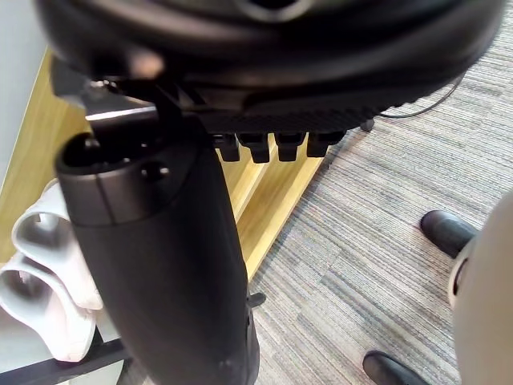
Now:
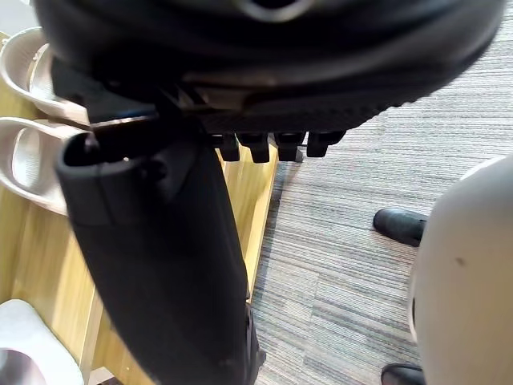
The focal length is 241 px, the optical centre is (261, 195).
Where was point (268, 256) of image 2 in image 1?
[297, 216]
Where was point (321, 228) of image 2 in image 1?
[362, 207]
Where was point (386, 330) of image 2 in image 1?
[387, 322]
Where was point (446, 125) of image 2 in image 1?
out of view
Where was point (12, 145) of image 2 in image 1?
hidden
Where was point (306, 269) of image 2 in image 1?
[330, 241]
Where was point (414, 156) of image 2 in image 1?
[498, 166]
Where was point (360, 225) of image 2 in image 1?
[405, 218]
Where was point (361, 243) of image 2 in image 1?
[397, 236]
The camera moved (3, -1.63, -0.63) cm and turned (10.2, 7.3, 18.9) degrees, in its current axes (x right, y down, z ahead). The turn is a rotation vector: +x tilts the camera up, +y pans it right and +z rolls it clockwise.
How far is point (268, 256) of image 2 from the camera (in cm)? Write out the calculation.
Match in image 1: (297, 216)
Lens distortion: small
Without the rotation = (297, 216) rotated by (-10.2, -7.3, -18.9) degrees = (279, 251)
Shift in x = 279 - 268 = 11 px
Pixels from centre = 279 - 261 = 18 px
Depth = (focal length * move right - pixels from centre * move ahead) / shift = (241 * 3 - 18 * (-0.63)) / 11 = (723 - (-11.34)) / 11 = 734.34 / 11 = 66.8 cm
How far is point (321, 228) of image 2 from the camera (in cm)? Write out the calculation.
Match in image 1: (362, 207)
Lens distortion: small
Without the rotation = (362, 207) rotated by (-10.2, -7.3, -18.9) degrees = (334, 221)
Shift in x = 334 - 321 = 13 px
Pixels from centre = 334 - 261 = 73 px
Depth = (focal length * move right - pixels from centre * move ahead) / shift = (241 * 3 - 73 * (-0.63)) / 13 = (723 - (-45.99)) / 13 = 768.99 / 13 = 59.2 cm
